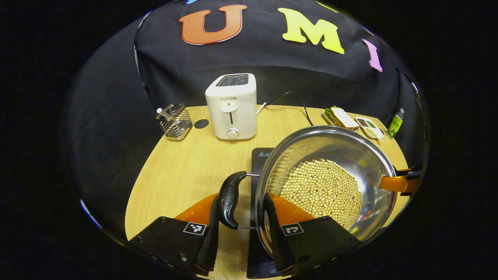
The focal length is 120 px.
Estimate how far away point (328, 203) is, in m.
0.147
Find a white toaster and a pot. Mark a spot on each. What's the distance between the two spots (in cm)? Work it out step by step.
White toaster: pixel (230, 92), depth ≈ 23.8 cm
Pot: pixel (327, 142), depth ≈ 19.3 cm
Gap in the image plane ≈ 21.6 cm
Depth gap = 23.8 − 19.3 = 4.5 cm
Total distance = √(gap in the image plane² + depth gap²) = √(21.6² + 4.5²) = 22.1 cm
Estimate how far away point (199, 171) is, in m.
0.267
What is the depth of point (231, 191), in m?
0.122
